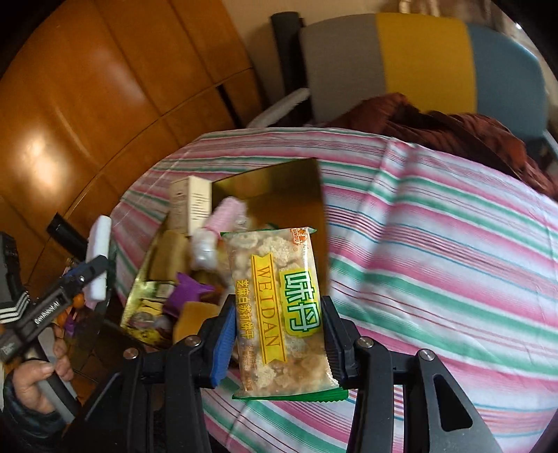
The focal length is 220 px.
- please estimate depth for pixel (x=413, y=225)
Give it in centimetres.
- About 23.2 cm.
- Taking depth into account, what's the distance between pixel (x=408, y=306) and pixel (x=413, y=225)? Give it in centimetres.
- Roughly 10.9 cm in a straight line.
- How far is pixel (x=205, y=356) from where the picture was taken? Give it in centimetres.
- It's 7.1 cm away.
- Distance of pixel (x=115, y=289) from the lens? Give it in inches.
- Approximately 14.8 in.
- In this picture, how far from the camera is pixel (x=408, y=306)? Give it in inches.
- It's 7.1 in away.
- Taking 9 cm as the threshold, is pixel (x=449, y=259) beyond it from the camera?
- yes
